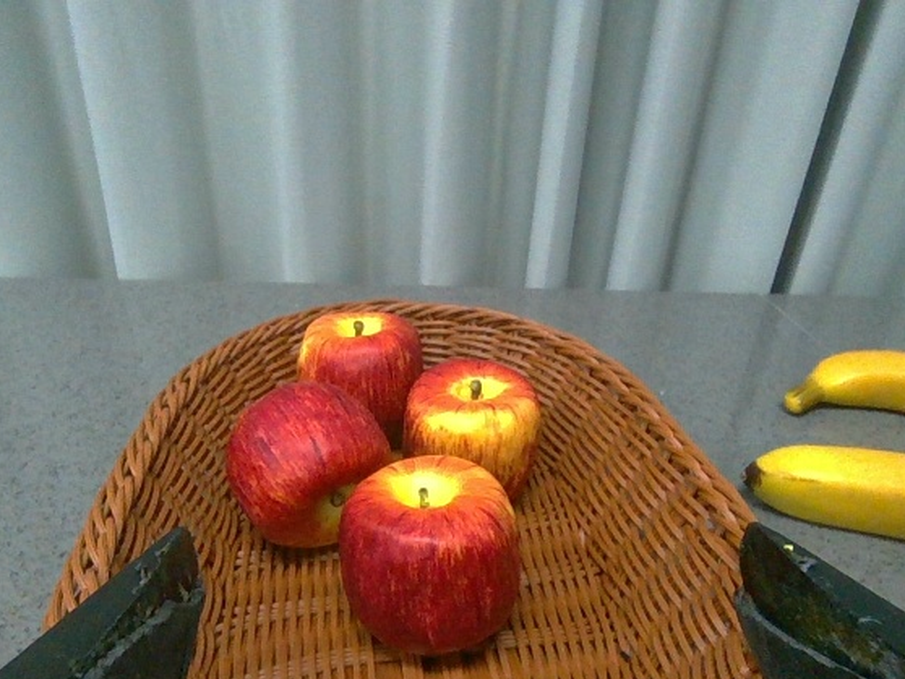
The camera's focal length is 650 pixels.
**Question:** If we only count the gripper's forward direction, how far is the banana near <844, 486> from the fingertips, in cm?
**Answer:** The remaining forward travel before the fingers are even with the banana near <844, 486> is 17.8 centimeters.

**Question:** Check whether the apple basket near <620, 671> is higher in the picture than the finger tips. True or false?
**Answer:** False.

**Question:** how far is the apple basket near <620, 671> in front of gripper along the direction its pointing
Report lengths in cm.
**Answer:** The along-axis distance from the fingertips to the apple basket near <620, 671> works out to 8.0 centimeters.

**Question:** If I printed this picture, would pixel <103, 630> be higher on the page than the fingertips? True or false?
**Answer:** False.

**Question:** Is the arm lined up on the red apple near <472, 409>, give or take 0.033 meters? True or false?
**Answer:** False.

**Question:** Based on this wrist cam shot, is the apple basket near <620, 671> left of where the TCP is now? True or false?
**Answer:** False.

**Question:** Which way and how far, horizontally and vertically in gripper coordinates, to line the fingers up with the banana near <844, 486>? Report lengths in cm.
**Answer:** To center the banana near <844, 486> on the tool axis, the gripper moves 21.4 centimeters right and 12.9 centimeters down.

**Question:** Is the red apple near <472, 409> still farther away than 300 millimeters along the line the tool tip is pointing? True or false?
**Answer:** False.

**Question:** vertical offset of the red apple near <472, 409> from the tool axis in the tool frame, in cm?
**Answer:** The up/down offset of the red apple near <472, 409> from the tool axis, in the gripper frame, is 7.8 centimeters down.

